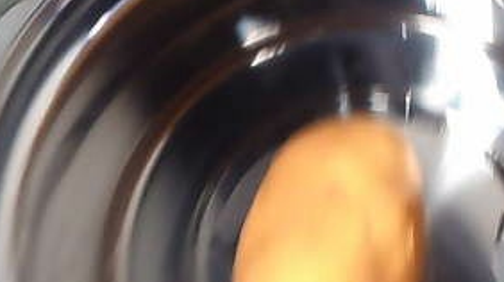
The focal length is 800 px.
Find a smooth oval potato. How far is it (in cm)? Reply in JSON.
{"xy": [329, 261], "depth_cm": 24.8}
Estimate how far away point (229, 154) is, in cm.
32.7
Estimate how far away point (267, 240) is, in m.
0.261
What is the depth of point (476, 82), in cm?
29.0
